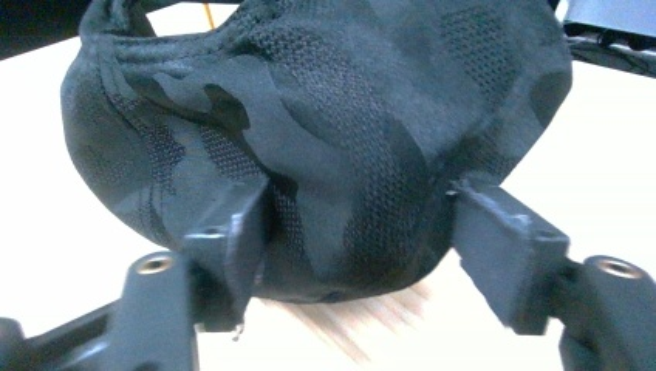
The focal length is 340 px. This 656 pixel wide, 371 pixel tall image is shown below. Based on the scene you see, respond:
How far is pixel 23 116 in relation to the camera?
0.36 metres

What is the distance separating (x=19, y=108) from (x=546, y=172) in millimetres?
535

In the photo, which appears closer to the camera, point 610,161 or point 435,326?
point 435,326

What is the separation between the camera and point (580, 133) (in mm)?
298

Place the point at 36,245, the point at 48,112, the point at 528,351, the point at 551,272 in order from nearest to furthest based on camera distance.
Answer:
the point at 551,272 → the point at 528,351 → the point at 36,245 → the point at 48,112

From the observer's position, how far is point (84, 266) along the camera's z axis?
223 mm

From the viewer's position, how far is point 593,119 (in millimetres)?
311

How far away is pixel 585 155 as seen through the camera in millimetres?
277

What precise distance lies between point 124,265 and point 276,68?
0.669 feet

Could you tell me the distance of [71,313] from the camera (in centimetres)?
20.1

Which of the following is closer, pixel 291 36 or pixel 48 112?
pixel 291 36

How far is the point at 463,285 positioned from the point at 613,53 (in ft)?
6.78

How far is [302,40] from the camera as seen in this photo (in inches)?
3.16

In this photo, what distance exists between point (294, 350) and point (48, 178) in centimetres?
26.4

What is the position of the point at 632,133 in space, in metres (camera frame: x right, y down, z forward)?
(0.269, -0.045, 0.295)

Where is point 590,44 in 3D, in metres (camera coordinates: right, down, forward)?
(1.312, -0.706, 1.666)

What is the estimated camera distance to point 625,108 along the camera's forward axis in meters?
0.32

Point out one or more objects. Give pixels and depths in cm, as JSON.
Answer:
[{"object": "cap", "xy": [325, 116], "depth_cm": 8.1}]
